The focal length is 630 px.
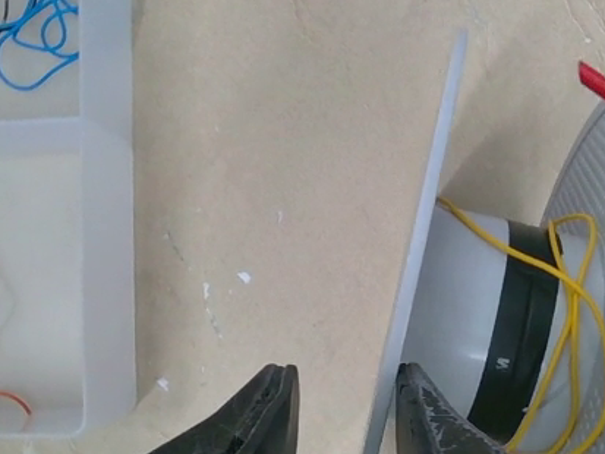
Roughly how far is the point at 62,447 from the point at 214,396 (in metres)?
0.087

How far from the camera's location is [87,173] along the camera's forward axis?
0.999ft

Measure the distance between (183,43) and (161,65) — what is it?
17mm

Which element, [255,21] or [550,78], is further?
[255,21]

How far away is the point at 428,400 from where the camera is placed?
110 mm

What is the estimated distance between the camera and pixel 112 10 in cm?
34.2

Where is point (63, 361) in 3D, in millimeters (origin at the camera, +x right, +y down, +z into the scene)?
(-126, 72, 347)

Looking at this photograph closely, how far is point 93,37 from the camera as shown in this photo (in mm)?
319

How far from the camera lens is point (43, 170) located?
14.21 inches

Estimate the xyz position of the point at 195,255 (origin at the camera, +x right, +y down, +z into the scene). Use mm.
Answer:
(-56, 16, 347)

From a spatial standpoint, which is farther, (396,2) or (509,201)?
(396,2)

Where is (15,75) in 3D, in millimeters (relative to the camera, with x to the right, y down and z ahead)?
(-153, -81, 365)

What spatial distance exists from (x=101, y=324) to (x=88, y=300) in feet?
0.057

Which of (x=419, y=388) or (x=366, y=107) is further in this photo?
(x=366, y=107)

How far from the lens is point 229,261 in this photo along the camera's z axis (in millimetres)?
344

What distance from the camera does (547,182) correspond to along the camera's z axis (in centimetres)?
32.5

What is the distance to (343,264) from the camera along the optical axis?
335 millimetres

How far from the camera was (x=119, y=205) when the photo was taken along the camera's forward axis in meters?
0.337

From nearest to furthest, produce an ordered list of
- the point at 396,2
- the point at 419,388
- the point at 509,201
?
the point at 419,388 → the point at 509,201 → the point at 396,2

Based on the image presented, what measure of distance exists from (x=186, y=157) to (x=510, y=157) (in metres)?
0.174

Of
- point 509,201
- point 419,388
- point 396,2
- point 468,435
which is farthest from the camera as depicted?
point 396,2

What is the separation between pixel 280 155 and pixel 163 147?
6.4 cm

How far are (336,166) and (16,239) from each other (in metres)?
0.177
